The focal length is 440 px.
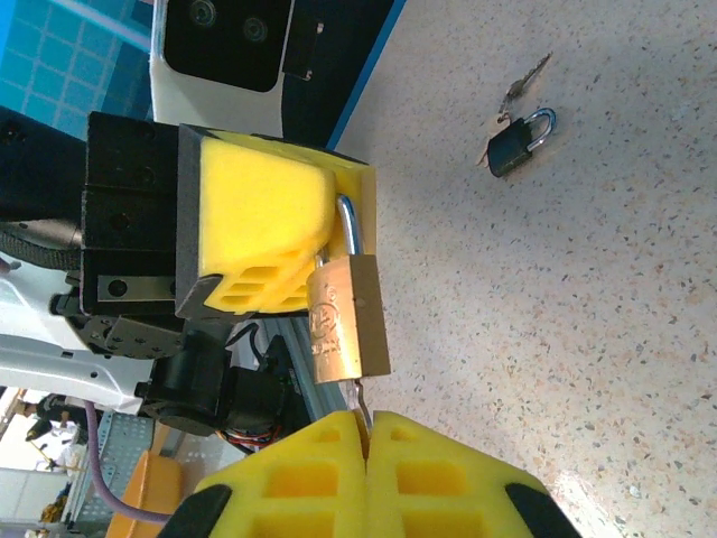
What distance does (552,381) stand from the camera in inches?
8.73

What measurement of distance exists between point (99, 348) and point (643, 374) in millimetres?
308

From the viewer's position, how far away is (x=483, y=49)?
1.237 feet

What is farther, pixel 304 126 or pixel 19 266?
pixel 304 126

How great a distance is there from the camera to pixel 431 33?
1.565 feet

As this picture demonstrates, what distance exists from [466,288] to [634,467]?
0.478 ft

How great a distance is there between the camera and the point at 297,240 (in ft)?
0.324

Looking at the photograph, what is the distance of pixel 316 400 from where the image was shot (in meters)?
0.431

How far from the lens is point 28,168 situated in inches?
7.54

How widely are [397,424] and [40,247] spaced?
21.1 cm

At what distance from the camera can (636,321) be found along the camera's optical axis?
196 millimetres

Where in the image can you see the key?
(357, 398)

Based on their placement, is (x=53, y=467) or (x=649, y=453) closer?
(x=649, y=453)

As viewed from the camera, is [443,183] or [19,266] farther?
[443,183]

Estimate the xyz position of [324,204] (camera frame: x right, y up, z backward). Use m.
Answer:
(-0.008, 0.015, -0.096)

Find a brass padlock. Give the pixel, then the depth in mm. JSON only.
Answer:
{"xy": [350, 321], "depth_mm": 86}

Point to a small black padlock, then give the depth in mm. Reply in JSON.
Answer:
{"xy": [517, 141], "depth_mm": 285}

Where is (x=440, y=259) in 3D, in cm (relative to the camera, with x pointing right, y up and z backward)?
(6.1, 1.1, -33.3)

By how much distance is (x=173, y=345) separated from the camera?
270 mm

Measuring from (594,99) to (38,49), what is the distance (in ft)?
2.059
